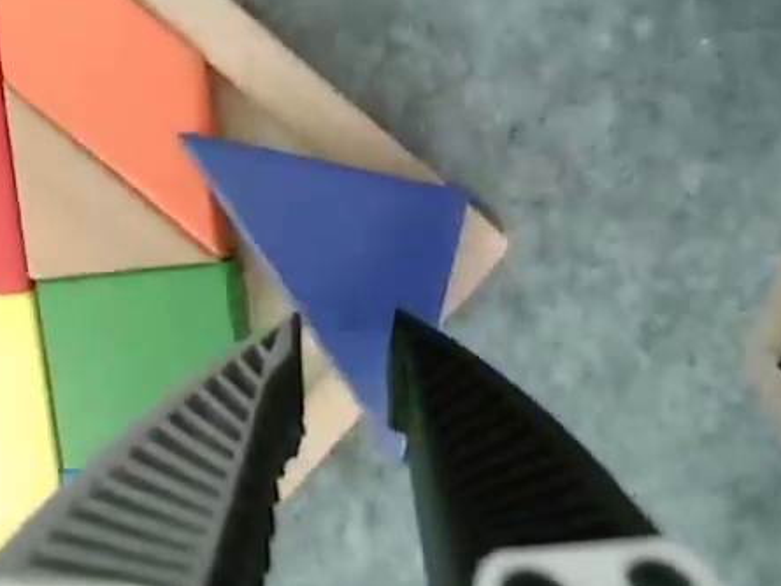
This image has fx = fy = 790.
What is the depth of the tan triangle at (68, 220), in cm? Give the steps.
Physical size ~ 2.2 cm
Endpoints: (28, 269), (110, 171)
Apparent size = sqrt((110 - 28)**2 + (269 - 171)**2) = 128 px
Depth = focal length * physical size / apparent size = 790 * 2.2 / 128 = 13.6 cm
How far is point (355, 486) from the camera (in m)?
0.14
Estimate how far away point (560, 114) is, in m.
0.13
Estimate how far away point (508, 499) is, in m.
0.09
